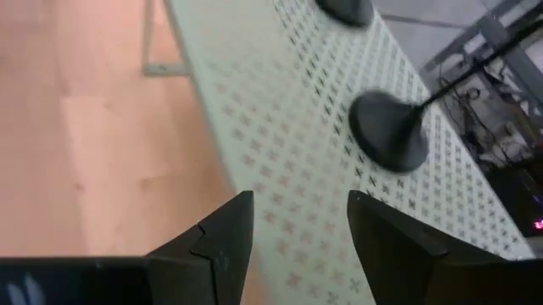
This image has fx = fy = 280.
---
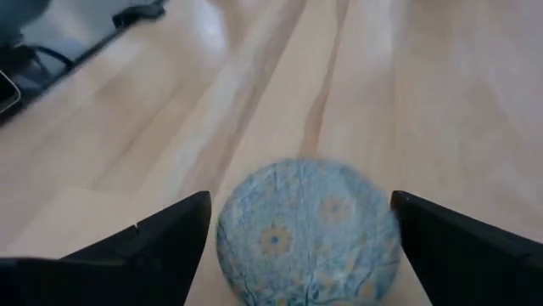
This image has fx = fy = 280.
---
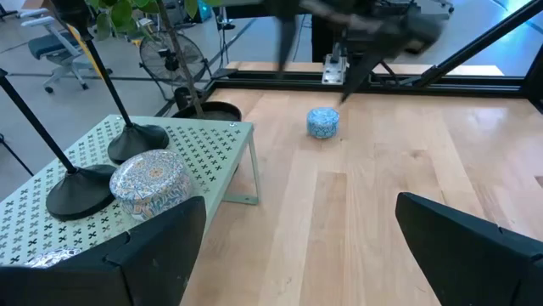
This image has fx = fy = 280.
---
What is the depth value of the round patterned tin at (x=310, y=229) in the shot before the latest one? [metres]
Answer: 0.084 meters
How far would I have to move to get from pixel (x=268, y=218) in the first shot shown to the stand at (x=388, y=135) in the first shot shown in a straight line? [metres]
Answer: 0.101 meters
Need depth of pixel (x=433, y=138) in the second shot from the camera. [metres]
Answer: 0.166 meters
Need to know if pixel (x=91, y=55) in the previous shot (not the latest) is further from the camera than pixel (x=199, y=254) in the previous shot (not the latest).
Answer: Yes
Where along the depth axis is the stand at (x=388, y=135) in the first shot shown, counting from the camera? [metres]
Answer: 0.180 meters
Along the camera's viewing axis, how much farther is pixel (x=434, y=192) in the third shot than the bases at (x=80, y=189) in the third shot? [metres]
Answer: 0.162 meters
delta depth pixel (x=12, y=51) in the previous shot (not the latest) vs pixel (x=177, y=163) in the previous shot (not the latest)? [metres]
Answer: 0.058 meters
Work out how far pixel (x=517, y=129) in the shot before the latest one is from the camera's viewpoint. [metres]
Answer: 0.167 meters
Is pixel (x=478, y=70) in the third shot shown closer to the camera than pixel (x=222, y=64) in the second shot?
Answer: No
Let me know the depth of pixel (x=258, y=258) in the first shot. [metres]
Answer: 0.123 meters
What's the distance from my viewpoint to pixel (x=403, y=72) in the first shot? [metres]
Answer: 0.240 meters
